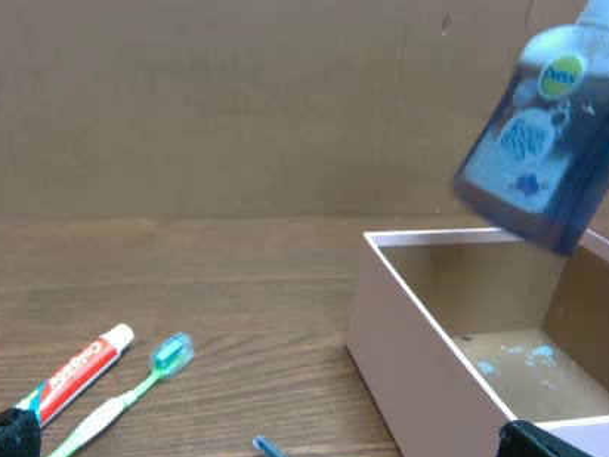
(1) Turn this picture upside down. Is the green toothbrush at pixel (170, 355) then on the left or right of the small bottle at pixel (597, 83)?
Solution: right
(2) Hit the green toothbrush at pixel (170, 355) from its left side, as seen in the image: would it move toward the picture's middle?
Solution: yes
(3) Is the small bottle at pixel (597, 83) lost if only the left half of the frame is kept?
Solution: yes
